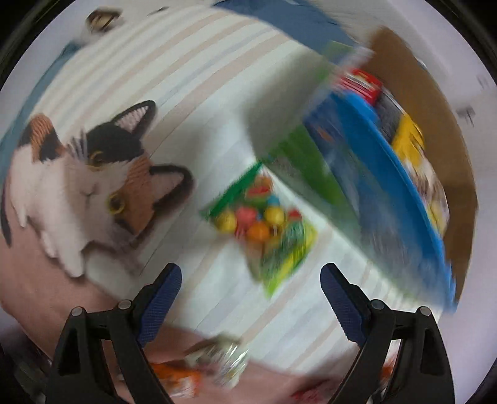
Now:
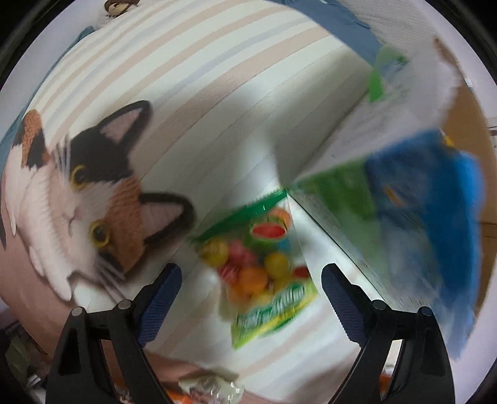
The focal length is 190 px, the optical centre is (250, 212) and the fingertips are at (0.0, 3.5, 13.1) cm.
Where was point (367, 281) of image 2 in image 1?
[343, 234]
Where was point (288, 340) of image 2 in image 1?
[283, 296]
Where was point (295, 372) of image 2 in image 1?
[295, 331]
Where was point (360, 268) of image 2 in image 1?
[333, 221]
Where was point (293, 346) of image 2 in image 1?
[286, 302]
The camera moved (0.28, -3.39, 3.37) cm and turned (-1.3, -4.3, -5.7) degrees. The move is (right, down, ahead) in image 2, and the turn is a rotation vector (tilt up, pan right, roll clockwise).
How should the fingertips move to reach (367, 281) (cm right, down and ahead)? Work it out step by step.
Match in image 1: (343, 234)
Lens distortion: too large to triangulate
Depth ≈ 15.0 cm
Right of the camera ≈ 11.4 cm
Down from the camera ≈ 6.7 cm
Offset = (right, down, depth) − fingertips = (11.4, 6.7, 15.0) − (0.0, 3.5, 13.1) = (11.4, 3.2, 1.9) cm
Between the fingers? no
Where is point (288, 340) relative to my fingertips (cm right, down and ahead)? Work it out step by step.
Match in image 1: (283, 296)
Lens distortion: too large to triangulate
Depth ≈ 14.0 cm
Right of the camera ≈ 3.4 cm
Down from the camera ≈ 11.5 cm
Offset = (right, down, depth) − fingertips = (3.4, 11.5, 14.0) − (0.0, 3.5, 13.1) = (3.4, 8.0, 0.9) cm
Between the fingers? no
